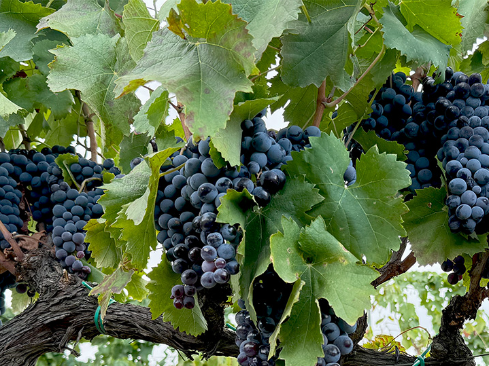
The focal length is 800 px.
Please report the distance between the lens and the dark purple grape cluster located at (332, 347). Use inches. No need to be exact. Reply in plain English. 32 in, roughly.
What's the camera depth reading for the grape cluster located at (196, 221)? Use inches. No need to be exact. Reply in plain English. 31 in from the camera.
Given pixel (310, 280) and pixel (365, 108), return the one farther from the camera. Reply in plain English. It would be pixel (365, 108).
